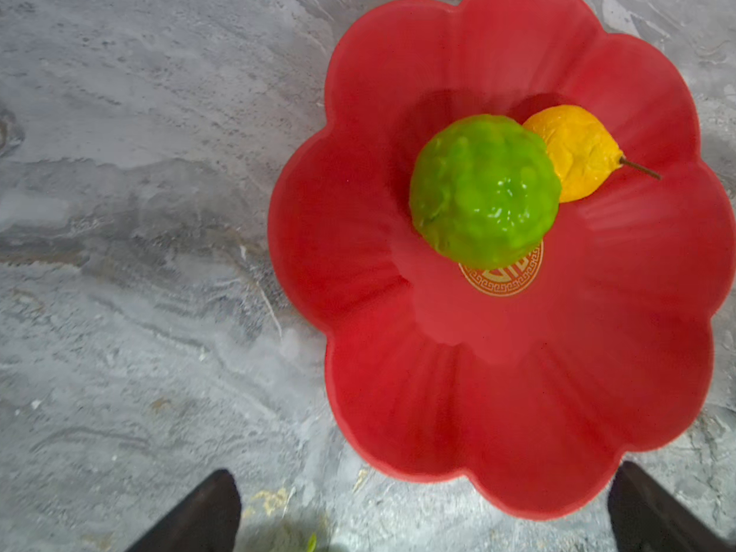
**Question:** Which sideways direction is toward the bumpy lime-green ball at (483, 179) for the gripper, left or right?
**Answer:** Right.

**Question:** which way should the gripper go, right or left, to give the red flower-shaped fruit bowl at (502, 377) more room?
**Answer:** Left.

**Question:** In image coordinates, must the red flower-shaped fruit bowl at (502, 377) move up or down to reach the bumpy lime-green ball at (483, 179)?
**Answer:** Up.

